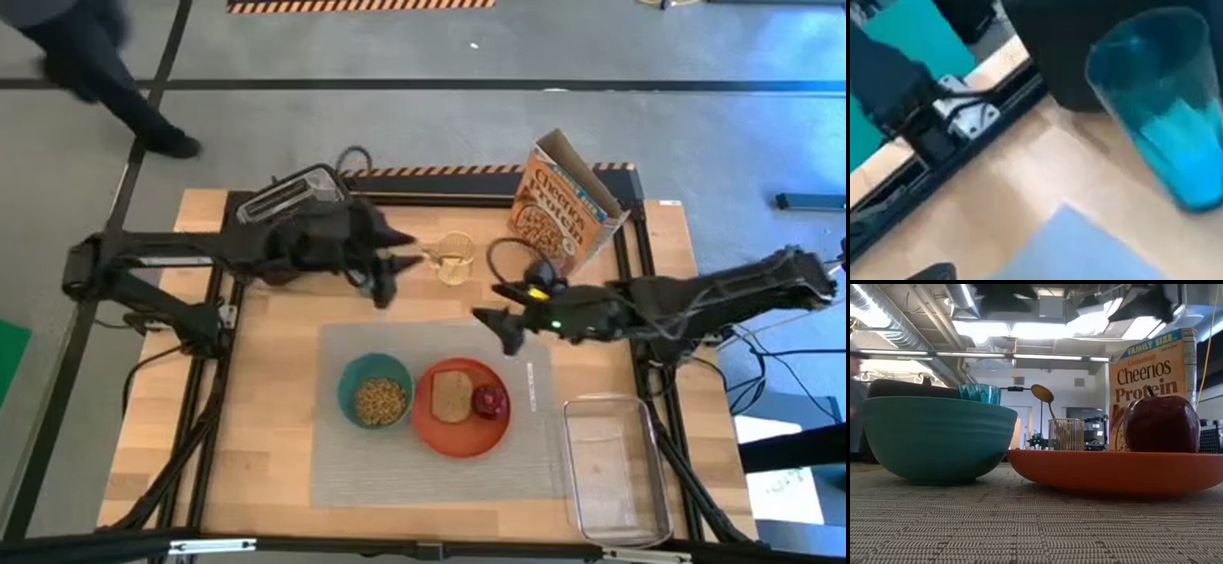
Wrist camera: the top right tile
In reality, the translucent teal cup near 1178,106 is eight centimetres wide.
Seen from the camera, the translucent teal cup near 1178,106 lies at a depth of thirty-six centimetres.
Based on the photo, the length of the translucent teal cup near 1178,106 is estimated at sixteen centimetres.
